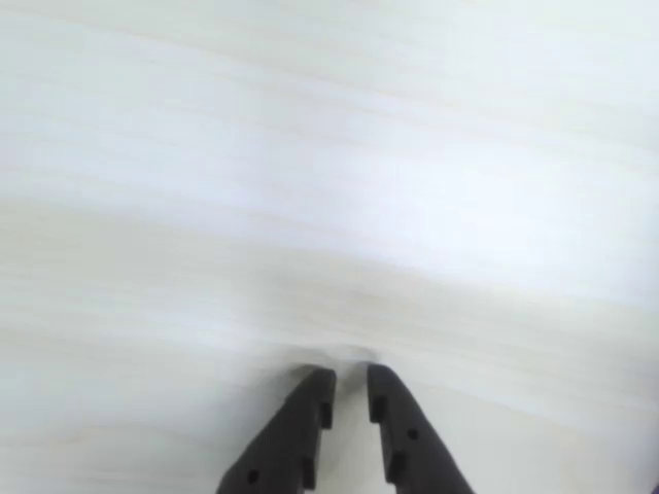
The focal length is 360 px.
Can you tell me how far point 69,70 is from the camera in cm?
11.8

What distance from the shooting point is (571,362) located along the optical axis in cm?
12.2

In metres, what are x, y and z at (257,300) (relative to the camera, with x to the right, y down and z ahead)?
(-0.014, 0.010, 0.120)

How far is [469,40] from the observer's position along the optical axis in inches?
4.67

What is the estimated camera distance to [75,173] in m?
0.117

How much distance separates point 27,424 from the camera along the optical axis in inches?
4.68

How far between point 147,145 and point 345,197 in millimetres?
67

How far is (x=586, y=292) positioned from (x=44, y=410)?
18.6cm

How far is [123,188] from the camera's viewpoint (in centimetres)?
11.8

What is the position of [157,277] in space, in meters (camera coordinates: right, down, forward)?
(-0.048, 0.002, 0.119)

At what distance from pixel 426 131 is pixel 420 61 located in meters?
0.023

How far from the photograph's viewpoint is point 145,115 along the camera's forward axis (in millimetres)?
117

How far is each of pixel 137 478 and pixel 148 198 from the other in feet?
0.309

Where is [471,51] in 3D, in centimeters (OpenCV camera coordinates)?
(5.7, -7.2, 11.9)

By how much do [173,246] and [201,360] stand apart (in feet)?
0.129

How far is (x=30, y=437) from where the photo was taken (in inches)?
4.69

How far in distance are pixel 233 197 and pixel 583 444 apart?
0.147m

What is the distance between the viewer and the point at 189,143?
118mm
